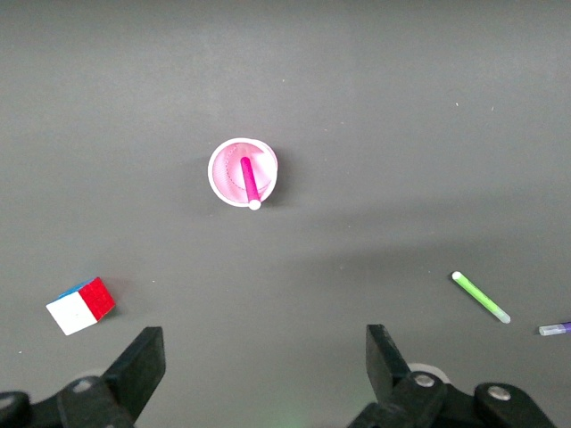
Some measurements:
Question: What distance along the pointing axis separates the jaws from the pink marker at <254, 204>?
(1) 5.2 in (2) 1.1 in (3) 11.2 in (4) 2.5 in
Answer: (3)

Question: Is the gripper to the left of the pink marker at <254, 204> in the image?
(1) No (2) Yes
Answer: (1)

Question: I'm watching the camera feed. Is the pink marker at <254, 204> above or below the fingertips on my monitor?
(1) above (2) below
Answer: (1)

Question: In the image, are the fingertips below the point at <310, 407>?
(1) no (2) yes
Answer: (1)

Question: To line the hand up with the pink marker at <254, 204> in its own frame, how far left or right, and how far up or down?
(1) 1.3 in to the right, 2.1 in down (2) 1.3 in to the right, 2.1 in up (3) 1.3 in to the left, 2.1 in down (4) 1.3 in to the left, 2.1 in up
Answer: (4)

